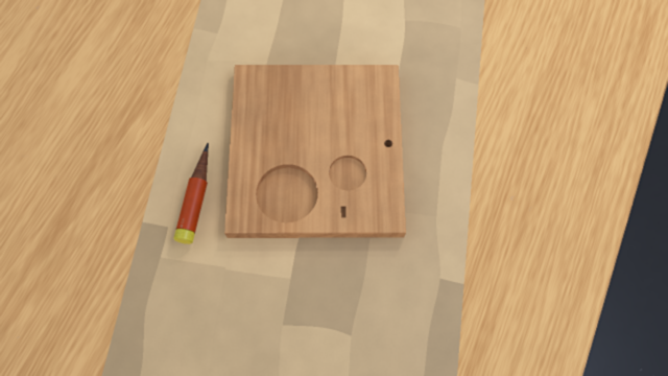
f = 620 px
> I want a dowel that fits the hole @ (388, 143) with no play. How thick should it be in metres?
0.007
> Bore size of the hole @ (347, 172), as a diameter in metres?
0.032
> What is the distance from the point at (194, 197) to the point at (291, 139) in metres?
0.096
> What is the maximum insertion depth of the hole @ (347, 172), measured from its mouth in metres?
0.005
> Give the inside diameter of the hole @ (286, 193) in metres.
0.052
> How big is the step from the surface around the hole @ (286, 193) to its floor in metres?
0.008
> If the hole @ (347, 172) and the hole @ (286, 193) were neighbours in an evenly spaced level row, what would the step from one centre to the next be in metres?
0.054
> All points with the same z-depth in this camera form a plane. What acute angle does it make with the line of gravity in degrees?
70
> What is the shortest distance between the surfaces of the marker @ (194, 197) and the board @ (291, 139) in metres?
0.018
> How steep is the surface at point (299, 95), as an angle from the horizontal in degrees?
0
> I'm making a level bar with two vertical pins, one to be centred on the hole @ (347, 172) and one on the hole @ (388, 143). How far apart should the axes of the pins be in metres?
0.045
